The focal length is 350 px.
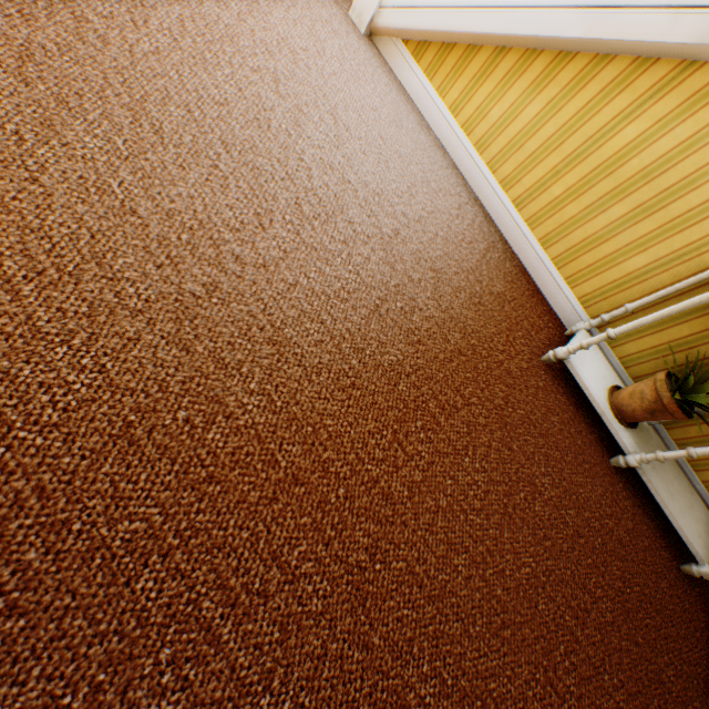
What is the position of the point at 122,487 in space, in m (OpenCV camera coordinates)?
(-0.62, 0.36, 0.95)

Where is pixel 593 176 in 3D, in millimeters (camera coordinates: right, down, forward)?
(1422, -1059, 2111)

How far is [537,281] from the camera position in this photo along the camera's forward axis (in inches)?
101

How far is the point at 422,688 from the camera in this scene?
3.77 ft

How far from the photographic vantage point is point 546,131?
7.15ft

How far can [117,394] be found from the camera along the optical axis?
1.03 meters

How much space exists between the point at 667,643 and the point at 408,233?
2561mm

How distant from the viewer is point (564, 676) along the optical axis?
1.44 meters

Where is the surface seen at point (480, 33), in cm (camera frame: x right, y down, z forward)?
(77, -196, 217)

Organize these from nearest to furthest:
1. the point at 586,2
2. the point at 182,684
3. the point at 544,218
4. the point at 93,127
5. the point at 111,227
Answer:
the point at 182,684, the point at 111,227, the point at 93,127, the point at 586,2, the point at 544,218

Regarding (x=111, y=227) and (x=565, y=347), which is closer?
(x=111, y=227)

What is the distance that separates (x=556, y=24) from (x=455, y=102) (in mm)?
674

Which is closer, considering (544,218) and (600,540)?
(600,540)

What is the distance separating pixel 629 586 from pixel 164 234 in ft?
9.03

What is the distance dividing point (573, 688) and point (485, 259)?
7.15ft

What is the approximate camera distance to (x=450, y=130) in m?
2.55

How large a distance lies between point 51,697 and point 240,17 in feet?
9.48

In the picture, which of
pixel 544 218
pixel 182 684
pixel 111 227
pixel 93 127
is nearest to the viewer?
pixel 182 684

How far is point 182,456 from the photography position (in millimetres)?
1051

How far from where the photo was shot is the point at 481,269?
89.3 inches

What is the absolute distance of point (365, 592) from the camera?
117cm

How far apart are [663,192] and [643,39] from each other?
736mm

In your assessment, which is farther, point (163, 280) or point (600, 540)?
point (600, 540)
